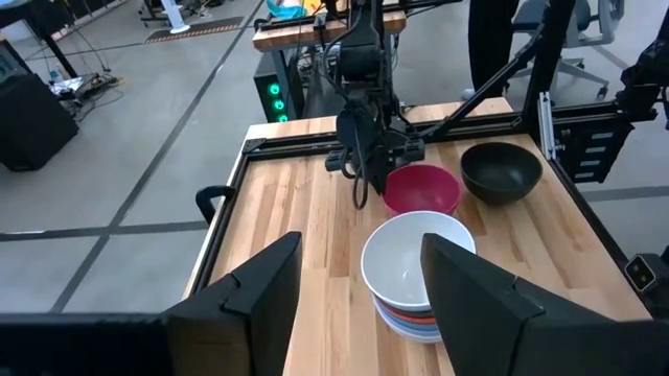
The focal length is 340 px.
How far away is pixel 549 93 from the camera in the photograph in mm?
772

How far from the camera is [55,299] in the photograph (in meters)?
1.805

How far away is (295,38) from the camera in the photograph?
172.4 centimetres

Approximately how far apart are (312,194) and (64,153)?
325.9 cm

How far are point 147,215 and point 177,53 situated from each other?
319.7cm

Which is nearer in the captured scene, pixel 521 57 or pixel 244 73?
pixel 521 57

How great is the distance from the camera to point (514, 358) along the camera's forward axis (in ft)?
0.203

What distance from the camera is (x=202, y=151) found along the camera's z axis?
266.6cm

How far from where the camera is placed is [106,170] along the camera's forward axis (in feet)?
8.801

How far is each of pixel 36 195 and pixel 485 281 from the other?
3.414m

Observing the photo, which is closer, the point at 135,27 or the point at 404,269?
the point at 404,269

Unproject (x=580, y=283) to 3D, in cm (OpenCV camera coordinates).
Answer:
(39.7, 15.1, 54.5)

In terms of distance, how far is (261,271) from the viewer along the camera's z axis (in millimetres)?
77

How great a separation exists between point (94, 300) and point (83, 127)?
232.5cm

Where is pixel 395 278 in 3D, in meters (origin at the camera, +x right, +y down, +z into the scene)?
(0.081, 0.120, 0.465)

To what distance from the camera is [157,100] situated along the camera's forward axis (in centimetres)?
351.8

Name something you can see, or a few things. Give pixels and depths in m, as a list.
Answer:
- magenta bowl [420, 190]: 0.705 m
- black bowl [502, 171]: 0.712 m

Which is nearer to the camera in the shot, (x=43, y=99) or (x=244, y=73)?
(x=43, y=99)
